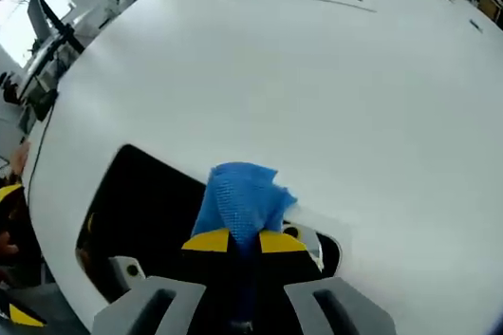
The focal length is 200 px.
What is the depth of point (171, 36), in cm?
28.7
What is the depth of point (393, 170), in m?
0.120
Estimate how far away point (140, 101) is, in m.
0.227
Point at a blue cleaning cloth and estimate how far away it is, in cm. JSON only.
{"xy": [243, 202], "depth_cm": 10.4}
